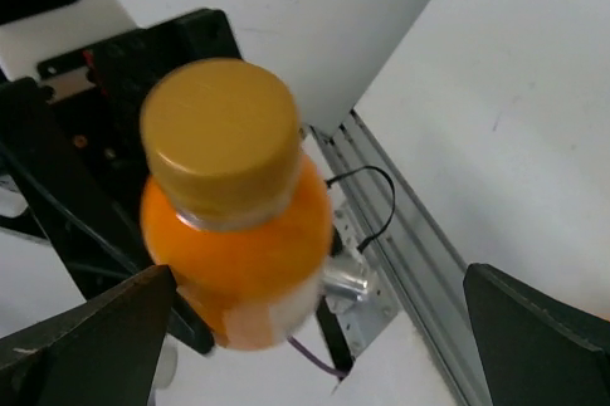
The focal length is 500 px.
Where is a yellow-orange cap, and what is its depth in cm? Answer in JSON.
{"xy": [220, 122], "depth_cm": 11.3}
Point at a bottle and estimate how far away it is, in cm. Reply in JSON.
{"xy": [234, 204], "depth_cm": 11.6}
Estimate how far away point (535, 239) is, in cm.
43.1
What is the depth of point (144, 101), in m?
0.215
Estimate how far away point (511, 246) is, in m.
0.447
